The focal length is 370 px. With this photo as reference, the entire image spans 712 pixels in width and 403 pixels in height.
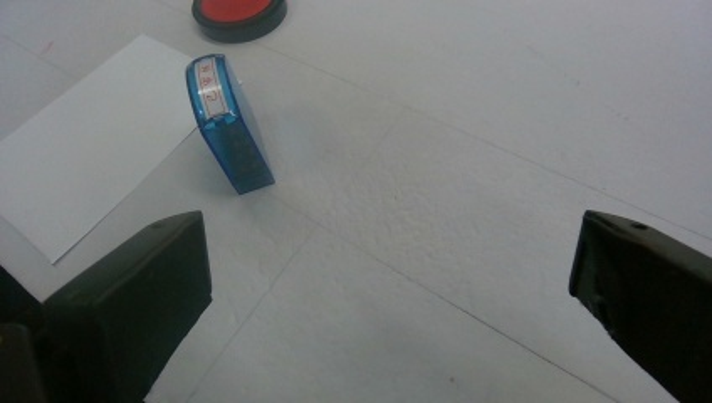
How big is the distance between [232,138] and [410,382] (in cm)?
13.1

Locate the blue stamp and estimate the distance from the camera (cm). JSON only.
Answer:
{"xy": [225, 121], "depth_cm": 15.7}

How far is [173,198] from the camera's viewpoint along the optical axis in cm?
20.4

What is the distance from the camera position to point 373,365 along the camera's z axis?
0.515 ft

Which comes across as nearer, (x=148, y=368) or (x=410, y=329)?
(x=148, y=368)

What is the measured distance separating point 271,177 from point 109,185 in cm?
9.9

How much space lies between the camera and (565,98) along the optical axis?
217 millimetres

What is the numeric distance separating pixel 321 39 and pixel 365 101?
67 millimetres

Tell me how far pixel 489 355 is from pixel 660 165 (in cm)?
14.0

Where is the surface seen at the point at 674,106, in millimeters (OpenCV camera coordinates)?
(184, -55, 210)

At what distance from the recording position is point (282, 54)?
9.94 inches

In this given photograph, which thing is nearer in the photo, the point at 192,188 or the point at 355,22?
the point at 192,188

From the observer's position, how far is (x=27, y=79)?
0.260m

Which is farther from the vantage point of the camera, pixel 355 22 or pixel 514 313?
pixel 355 22

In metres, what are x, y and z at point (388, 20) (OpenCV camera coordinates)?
(0.024, -0.129, 0.261)

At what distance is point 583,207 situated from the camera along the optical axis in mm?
184

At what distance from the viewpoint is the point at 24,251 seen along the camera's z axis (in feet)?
0.642

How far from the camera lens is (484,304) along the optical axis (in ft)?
0.542
